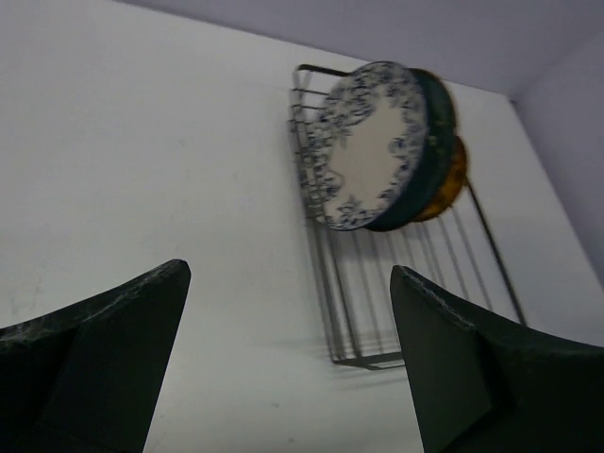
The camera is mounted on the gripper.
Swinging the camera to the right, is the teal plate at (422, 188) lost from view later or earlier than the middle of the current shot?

later

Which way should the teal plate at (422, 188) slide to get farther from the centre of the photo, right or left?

right

